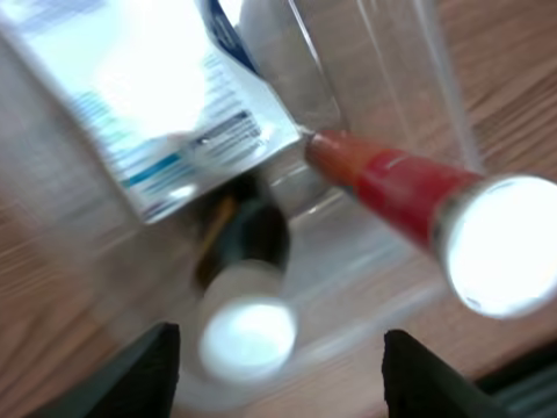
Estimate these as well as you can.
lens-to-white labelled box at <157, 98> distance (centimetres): 15.7
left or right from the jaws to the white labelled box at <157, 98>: left
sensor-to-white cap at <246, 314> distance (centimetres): 10.9
